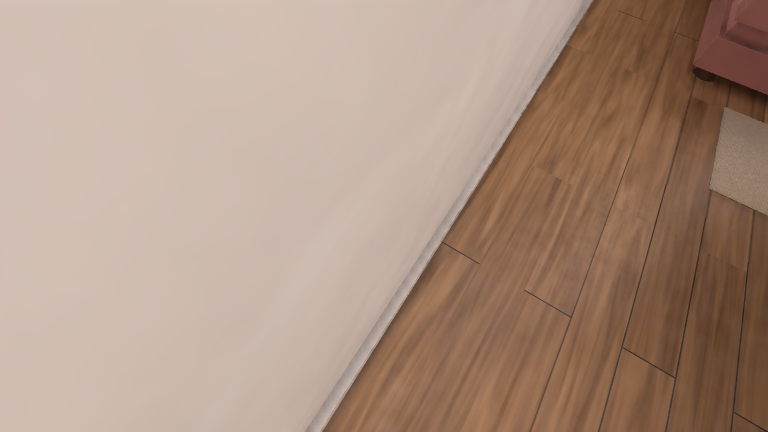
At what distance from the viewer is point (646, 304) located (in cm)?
104.2

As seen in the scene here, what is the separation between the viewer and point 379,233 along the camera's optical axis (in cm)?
40.5

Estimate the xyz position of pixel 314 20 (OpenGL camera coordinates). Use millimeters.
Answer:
(-25, 69, -131)

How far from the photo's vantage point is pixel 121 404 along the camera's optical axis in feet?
0.49

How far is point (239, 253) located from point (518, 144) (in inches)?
51.28

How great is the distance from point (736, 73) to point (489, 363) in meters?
1.61

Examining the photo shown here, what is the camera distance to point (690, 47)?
5.619 feet

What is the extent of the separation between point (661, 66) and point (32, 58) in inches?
83.09

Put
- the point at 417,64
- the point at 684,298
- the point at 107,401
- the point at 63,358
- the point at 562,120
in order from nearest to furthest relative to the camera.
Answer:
the point at 63,358
the point at 107,401
the point at 417,64
the point at 684,298
the point at 562,120

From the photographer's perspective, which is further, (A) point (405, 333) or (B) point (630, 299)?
(B) point (630, 299)

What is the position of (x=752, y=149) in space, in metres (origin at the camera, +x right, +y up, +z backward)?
(1.388, 0.250, -1.388)

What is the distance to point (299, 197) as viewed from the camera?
7.54 inches

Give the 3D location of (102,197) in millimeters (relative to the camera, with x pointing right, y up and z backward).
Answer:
(-72, 5, -94)

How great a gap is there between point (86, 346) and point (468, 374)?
0.92m

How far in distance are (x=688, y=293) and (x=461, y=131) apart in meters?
1.00

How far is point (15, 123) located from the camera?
7.1 centimetres

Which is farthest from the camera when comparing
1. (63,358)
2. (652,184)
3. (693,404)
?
(652,184)

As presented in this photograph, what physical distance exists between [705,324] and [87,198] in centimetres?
137.8

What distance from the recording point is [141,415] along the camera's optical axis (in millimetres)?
166

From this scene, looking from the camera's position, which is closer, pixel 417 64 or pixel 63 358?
pixel 63 358

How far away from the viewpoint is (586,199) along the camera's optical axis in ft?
3.99

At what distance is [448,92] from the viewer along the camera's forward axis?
1.150ft

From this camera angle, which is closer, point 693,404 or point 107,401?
point 107,401
